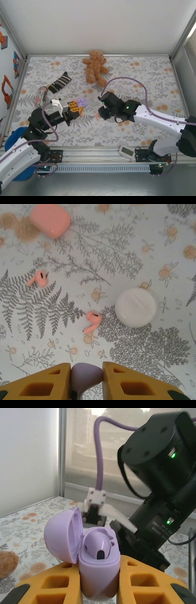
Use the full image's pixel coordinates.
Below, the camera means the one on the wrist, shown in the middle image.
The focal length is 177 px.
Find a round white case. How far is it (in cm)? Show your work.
Location: (136, 306)
Edges: (117, 316), (154, 299)
Span in pixels = sqrt((154 - 117)^2 + (316 - 299)^2) = 41 px
Physical span: about 4.9 cm
Depth = focal length * physical span / span in pixels = 177 * 4.9 / 41 = 21.2 cm
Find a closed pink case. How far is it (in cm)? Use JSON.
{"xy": [50, 218], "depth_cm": 25.0}
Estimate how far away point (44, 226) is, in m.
0.251
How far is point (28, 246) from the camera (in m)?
0.273
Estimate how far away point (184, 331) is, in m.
0.218
